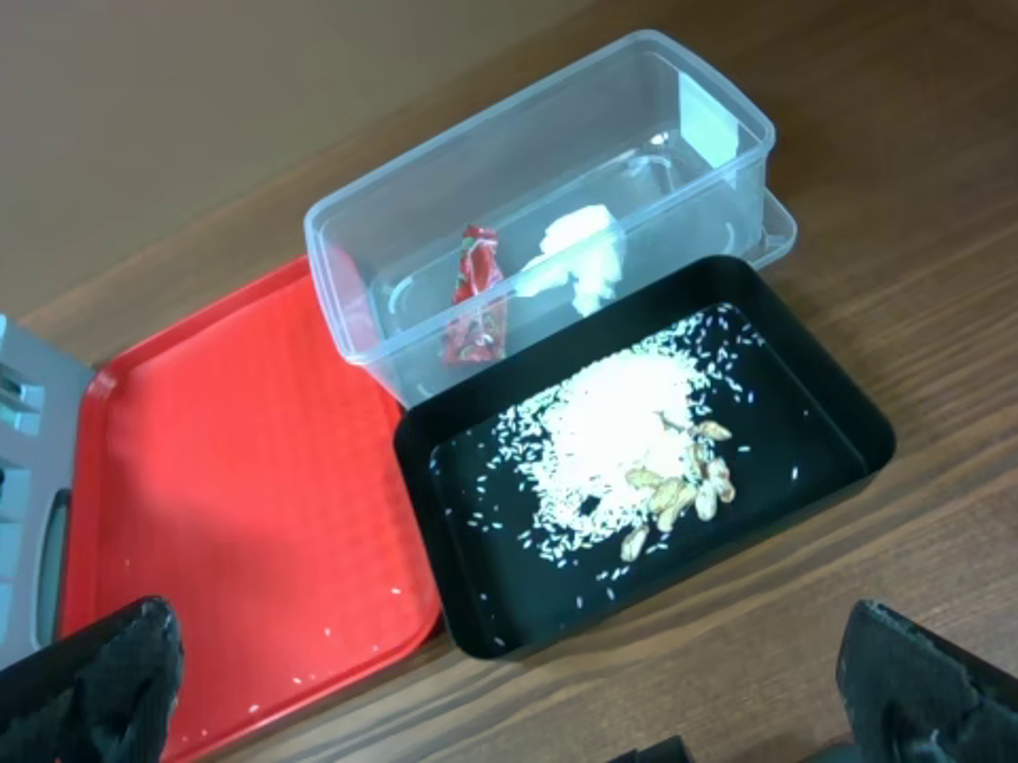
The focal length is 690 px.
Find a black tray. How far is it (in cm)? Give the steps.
Pixel: (804, 422)
Endpoints: (428, 550), (827, 351)
Apparent span = √((827 − 428)² + (550 − 351)²) = 446 px
Physical span ≈ 27.0 cm
Depth = focal length × physical span ÷ apparent span = 690 × 27.0 ÷ 446 = 41.8 cm
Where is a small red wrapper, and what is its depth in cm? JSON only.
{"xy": [476, 331], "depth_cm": 45.4}
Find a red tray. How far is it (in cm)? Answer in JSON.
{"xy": [244, 518], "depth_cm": 52.5}
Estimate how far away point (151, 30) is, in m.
0.65
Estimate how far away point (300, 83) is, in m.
0.73
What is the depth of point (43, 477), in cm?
56.9
